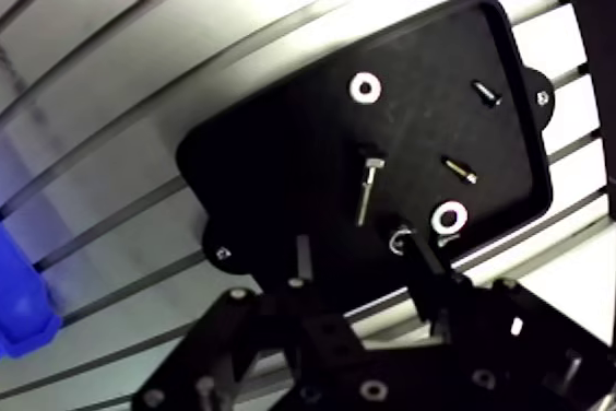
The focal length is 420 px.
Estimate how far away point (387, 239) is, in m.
0.261
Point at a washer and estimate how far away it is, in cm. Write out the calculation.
Position in the image: (452, 206)
Endpoints: (436, 232), (463, 204)
Apparent size = √((463 − 436)² + (232 − 204)²) = 39 px
Actual size ≈ 2.5 cm
Depth = focal length × actual size / apparent size = 420 × 2.5 / 39 = 26.9 cm
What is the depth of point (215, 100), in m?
0.226
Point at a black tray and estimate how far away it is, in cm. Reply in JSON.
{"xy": [269, 160], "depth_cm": 23.9}
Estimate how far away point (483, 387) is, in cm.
7.7
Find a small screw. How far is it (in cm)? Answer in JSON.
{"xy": [490, 97], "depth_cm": 21.4}
